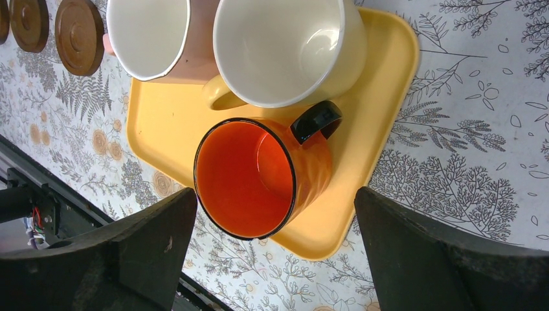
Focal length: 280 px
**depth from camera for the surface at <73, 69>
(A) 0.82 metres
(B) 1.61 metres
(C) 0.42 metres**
C

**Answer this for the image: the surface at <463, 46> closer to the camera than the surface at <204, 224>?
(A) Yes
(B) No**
A

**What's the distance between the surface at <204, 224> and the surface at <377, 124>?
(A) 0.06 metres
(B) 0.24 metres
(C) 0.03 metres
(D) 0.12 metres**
B

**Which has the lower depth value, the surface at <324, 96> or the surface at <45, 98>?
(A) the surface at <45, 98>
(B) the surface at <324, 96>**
B

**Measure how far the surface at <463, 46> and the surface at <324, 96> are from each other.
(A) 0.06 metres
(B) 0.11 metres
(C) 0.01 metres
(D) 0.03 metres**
B

